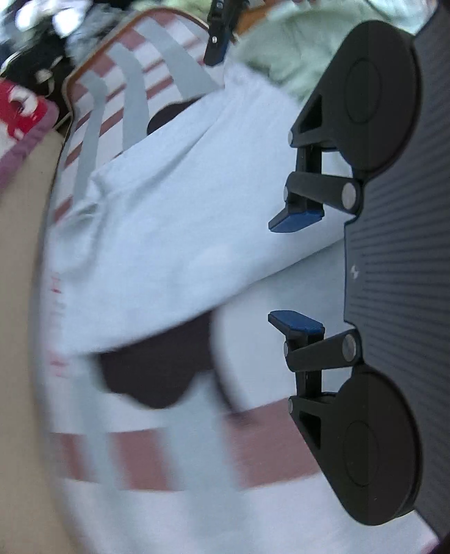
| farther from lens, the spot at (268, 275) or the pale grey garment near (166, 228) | The pale grey garment near (166, 228). |
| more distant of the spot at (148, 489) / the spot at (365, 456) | The spot at (148, 489). |
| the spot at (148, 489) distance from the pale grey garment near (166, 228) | 26.0 cm. |
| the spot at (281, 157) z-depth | 21.9 cm. |
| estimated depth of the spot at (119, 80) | 59.6 cm. |
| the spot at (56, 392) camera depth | 26.7 cm. |
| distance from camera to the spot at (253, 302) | 19.3 cm. |
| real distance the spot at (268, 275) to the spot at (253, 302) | 2.4 cm. |
